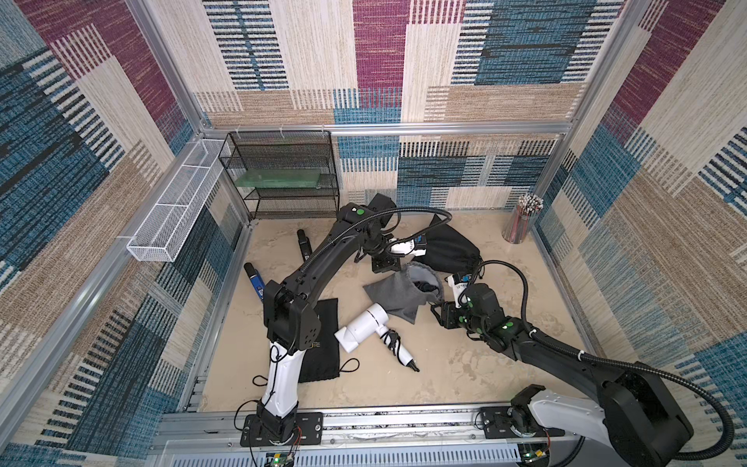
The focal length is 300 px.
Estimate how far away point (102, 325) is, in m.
0.613
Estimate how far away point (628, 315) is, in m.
0.788
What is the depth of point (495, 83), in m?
0.870
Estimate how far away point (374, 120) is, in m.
0.958
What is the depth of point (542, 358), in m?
0.555
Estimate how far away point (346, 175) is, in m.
1.138
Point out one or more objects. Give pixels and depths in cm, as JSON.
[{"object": "black wire mesh shelf", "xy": [276, 174], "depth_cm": 108.9}, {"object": "green tray on shelf", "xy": [258, 178], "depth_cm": 100.6}, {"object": "white wire mesh basket", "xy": [162, 234], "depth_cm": 72.0}, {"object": "striped pencil cup", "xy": [515, 231], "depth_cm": 108.8}]
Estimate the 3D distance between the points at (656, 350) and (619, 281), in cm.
18.6
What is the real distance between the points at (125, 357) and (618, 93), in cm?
139.9
